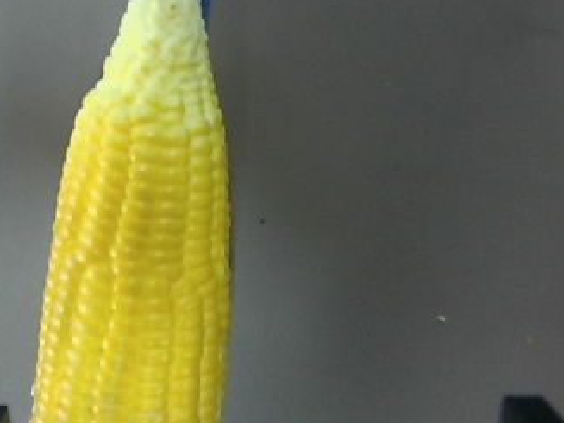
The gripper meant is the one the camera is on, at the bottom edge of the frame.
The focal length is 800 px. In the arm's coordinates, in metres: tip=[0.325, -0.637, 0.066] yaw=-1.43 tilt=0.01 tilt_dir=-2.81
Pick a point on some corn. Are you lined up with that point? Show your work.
Corn: at (135, 318)
Going straight down, the gripper lands at: (232, 303)
Error right in the image ≈ -0.024 m
Error up in the image ≈ 0.014 m
Image right, in the arm's axes = (cos(yaw), sin(yaw)) = (cos(-1.43), sin(-1.43)) = (0.140, -0.990)
Image up, in the arm's axes = (-sin(yaw), cos(yaw)) = (0.990, 0.140)
Move = error right × image right + error up × image up = -0.024 × (0.140, -0.990) + 0.014 × (0.990, 0.140) = (0.011, 0.026) m
Target = tip + move = (0.325, -0.637) + (0.011, 0.026) = (0.336, -0.611) m
Distance to move = √(0.011² + 0.026²) = 0.028 m
Lined up (within 0.02 m)? 0.028 ≥ 0.02, so no
